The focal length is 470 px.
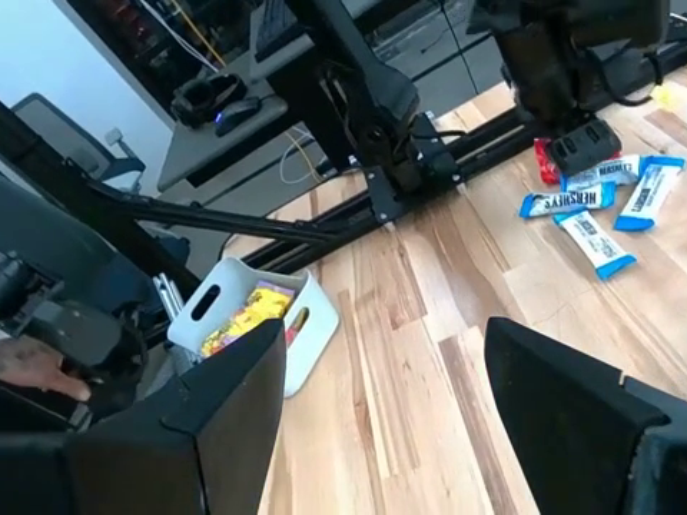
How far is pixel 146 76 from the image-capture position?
3.325m

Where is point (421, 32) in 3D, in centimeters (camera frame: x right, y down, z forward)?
(55.3, -159.7, 327.4)

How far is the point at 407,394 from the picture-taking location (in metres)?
0.454

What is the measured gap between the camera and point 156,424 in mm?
61

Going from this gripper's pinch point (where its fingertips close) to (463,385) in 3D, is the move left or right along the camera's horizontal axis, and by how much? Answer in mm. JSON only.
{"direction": "right", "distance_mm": 99}

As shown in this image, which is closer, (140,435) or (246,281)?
(140,435)

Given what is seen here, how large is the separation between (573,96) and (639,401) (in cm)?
44.5

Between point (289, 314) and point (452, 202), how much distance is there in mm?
260

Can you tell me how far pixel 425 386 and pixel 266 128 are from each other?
74.2 centimetres

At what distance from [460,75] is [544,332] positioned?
2.450 metres

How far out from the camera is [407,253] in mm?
585

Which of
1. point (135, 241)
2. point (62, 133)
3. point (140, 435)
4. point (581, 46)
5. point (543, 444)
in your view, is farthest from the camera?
point (62, 133)

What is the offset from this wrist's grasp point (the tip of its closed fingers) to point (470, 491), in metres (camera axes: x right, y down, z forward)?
(0.089, 0.168, 0.258)

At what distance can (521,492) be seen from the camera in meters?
0.348

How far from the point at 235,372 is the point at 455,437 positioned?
0.371 m

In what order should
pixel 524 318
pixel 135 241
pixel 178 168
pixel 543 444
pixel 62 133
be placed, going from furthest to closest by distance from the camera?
pixel 62 133 > pixel 178 168 > pixel 135 241 > pixel 524 318 > pixel 543 444

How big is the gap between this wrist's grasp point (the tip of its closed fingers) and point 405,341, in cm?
40.0

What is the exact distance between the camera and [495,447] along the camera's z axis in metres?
0.379

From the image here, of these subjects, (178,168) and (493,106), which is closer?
(493,106)

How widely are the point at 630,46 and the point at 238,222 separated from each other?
1.547ft

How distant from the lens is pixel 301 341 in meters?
0.518

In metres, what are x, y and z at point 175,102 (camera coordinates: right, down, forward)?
(-0.429, -0.396, 1.186)

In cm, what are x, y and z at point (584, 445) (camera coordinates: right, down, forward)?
(3.6, 2.8, 6.9)

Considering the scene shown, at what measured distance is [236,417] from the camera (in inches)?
2.84

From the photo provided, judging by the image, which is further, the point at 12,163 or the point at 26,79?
the point at 26,79

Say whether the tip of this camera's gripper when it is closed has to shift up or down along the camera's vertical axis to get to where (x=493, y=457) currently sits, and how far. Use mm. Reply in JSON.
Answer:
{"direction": "down", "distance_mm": 144}

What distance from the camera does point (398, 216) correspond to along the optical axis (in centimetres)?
62.1
